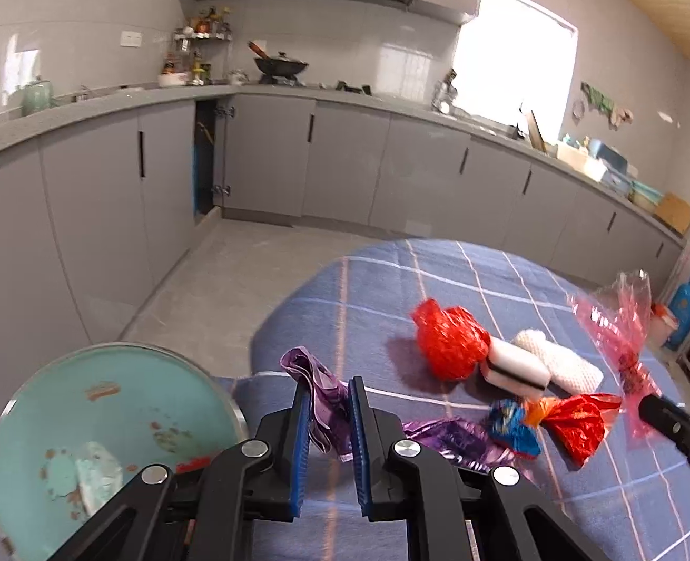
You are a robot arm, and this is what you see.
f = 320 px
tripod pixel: Tripod not visible.
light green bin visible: Y.
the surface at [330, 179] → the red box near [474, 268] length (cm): Not in the image.
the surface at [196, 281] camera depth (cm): 128
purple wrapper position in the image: [323, 409]
